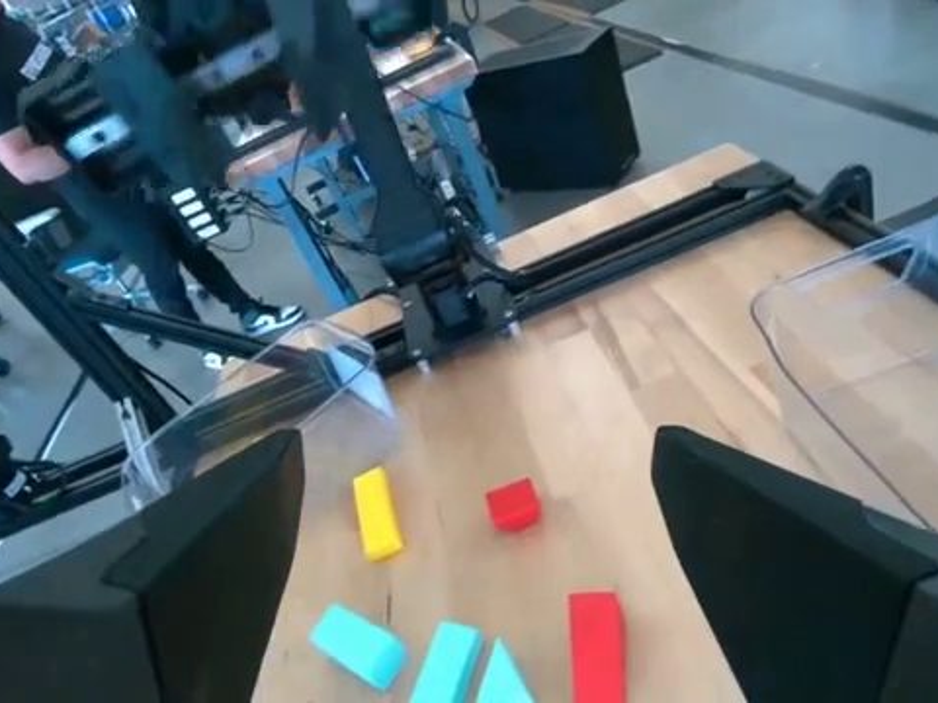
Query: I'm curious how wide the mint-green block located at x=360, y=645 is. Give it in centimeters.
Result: 3.2 cm
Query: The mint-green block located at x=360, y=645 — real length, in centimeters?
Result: 6.8 cm
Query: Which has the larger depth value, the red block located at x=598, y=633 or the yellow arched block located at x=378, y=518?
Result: The yellow arched block
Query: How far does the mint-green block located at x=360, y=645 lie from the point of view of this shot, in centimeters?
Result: 43.5 cm
